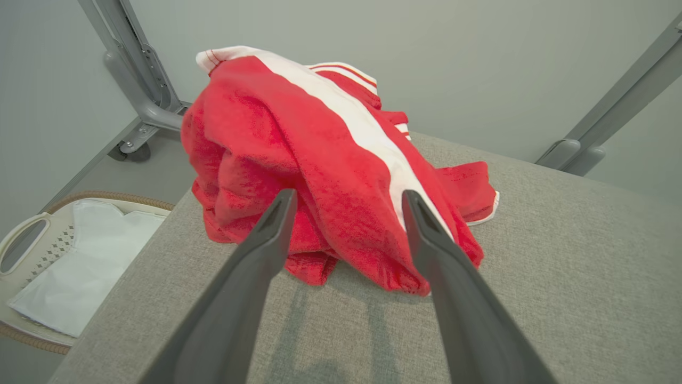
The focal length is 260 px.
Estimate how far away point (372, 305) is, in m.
0.179
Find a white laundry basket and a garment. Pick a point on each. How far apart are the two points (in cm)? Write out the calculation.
White laundry basket: at (57, 252), depth ≈ 44.7 cm
Garment: at (319, 165), depth ≈ 11.9 cm
Offset across the image ≈ 53.0 cm
Depth offset = 44.7 - 11.9 = 32.8 cm
Total distance = sqrt(offset across the image^2 + depth offset^2) = sqrt(53.0^2 + 32.8^2) = 62.3 cm
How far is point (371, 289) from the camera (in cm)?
18.5
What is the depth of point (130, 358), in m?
0.159
